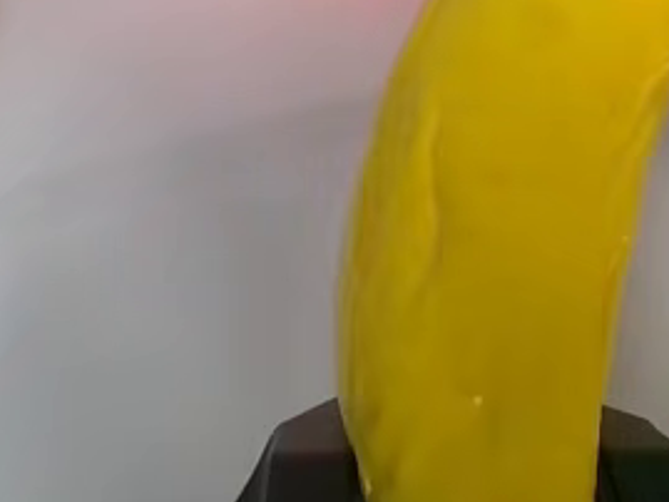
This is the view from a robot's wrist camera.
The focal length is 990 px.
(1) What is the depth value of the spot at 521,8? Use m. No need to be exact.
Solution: The spot at 521,8 sits about 0.08 meters away.
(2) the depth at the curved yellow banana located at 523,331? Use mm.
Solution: The depth is 69 millimeters.
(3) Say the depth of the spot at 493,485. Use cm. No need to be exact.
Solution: I'd estimate 7 centimeters.
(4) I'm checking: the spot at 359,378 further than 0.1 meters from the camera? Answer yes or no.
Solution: No.
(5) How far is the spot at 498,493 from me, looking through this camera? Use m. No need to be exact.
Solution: Around 0.07 meters.
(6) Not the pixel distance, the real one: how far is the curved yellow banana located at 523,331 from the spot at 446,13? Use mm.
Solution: Roughly 30 millimeters.
